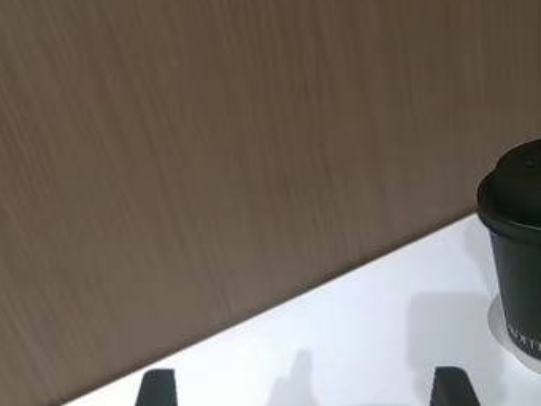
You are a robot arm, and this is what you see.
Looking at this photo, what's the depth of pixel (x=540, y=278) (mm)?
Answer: It's roughly 279 millimeters from the lens.
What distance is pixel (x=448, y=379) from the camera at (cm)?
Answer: I'd estimate 16.5 centimeters.
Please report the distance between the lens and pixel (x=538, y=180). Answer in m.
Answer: Roughly 0.272 meters.
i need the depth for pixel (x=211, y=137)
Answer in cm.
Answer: Maybe 37.2 centimeters.
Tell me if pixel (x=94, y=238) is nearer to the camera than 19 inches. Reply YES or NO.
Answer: YES
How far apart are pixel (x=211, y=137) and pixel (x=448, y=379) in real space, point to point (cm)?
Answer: About 23.9 centimeters, straight-line.
